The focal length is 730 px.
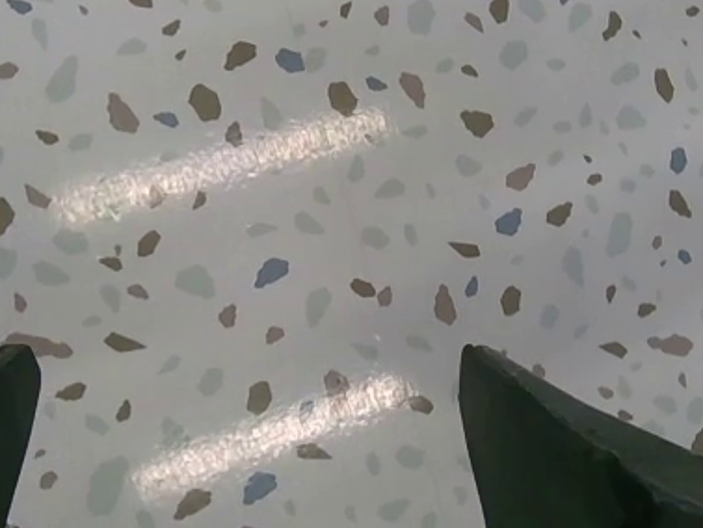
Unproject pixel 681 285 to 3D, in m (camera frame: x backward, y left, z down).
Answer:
(-0.438, -0.190, 0.012)

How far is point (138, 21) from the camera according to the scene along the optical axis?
0.337m

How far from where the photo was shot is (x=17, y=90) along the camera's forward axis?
1.037ft

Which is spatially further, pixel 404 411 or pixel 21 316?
pixel 404 411

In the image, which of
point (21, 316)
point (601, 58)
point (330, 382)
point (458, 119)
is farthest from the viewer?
point (601, 58)

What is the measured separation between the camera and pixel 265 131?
356mm

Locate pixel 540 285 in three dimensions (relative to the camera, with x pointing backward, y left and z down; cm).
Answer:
(-40.6, -10.2, 1.1)

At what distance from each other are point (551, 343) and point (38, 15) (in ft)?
1.018

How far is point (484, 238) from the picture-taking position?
0.395m

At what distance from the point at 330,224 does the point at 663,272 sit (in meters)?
0.203

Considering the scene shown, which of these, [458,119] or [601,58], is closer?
[458,119]

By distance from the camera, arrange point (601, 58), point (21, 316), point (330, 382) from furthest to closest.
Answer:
point (601, 58) → point (330, 382) → point (21, 316)

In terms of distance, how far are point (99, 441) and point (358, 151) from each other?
7.41 inches

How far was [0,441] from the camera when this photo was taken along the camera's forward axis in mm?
124

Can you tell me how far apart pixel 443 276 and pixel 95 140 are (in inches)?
7.39

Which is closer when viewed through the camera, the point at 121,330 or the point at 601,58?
the point at 121,330

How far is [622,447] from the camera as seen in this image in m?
0.096

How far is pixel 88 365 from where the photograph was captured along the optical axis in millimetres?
321

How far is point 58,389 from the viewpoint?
1.039ft

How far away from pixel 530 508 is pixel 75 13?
0.307m

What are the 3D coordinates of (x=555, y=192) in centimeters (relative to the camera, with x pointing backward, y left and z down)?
(-41.2, -11.2, -4.0)

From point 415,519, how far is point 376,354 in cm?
8.6

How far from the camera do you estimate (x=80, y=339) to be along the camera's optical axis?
0.321 m
